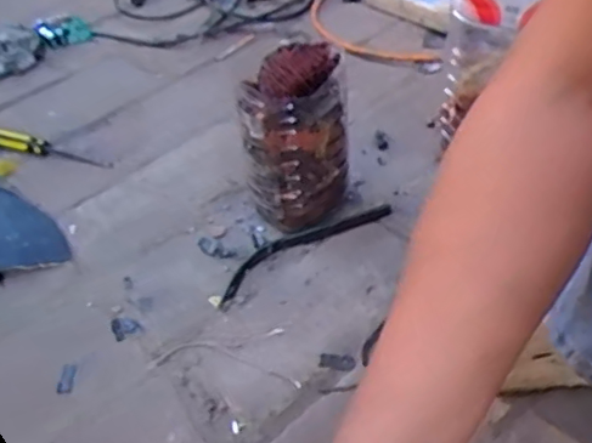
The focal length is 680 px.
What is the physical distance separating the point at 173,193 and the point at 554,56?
51.7 centimetres

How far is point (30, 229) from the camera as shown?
68.5 centimetres

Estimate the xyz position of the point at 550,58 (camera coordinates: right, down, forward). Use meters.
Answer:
(0.106, -0.068, 0.282)

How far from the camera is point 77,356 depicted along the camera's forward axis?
0.577 metres

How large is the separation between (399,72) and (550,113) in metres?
0.595

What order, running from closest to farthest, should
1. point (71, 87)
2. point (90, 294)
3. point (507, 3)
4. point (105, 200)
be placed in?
1. point (507, 3)
2. point (90, 294)
3. point (105, 200)
4. point (71, 87)

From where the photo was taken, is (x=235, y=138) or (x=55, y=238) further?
(x=235, y=138)

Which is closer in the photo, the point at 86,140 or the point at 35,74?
the point at 86,140

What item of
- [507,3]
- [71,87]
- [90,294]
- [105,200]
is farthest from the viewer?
[71,87]

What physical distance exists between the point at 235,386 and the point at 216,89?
1.463 feet

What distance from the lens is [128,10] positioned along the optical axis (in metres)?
1.093

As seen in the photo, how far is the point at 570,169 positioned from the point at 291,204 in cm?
36.3

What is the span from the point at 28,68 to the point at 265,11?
352 mm

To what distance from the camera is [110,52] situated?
3.249 feet

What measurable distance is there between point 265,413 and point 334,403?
53mm

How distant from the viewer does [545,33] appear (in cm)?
28.4

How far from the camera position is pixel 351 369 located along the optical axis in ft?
1.749

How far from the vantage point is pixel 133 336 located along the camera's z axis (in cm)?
59.4

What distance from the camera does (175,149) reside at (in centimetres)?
79.1

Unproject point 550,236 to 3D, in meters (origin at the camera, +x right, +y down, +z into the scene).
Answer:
(0.113, 0.007, 0.301)

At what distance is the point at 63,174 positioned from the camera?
783 mm

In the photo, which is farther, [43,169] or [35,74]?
[35,74]

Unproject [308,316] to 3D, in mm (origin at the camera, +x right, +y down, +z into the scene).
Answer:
(10, 81, 578)
